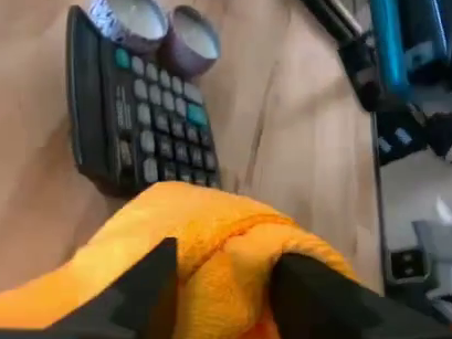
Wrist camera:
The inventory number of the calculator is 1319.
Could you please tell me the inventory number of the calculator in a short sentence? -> The calculator's inventory number is 1319.
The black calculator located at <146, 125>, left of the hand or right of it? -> left
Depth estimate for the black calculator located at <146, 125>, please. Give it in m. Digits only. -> 0.26
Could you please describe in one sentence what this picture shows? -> A bright orange cloth is in front of a black calculator and two small round cups on a wooden surface, with some dark and blue equipment at the right.
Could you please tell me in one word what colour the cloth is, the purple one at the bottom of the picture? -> Orange
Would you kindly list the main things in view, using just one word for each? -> Calculator, cups, cloth, table
